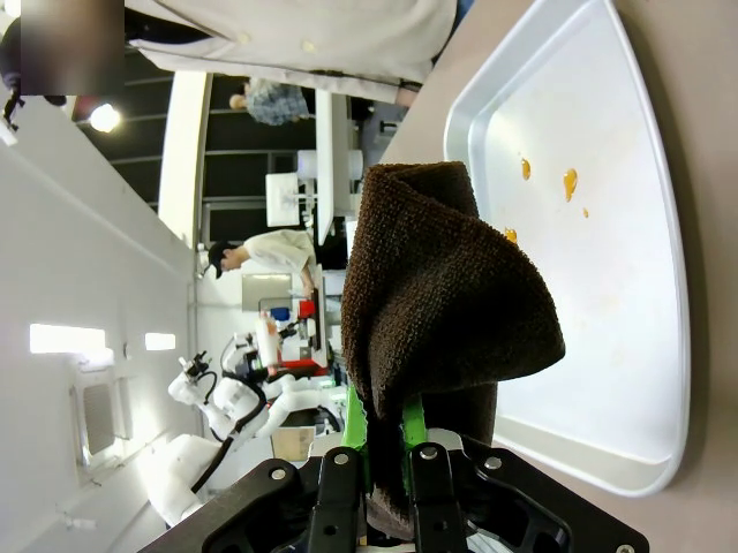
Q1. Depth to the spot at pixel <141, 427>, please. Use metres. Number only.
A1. 3.255

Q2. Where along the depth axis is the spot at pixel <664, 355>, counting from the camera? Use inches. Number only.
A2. 8.1

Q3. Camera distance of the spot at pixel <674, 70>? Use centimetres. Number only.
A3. 17.6

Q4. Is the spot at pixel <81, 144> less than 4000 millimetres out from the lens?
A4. yes

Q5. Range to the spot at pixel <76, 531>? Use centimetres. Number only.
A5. 179.0

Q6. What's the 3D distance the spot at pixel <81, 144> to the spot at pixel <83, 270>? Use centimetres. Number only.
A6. 91.5

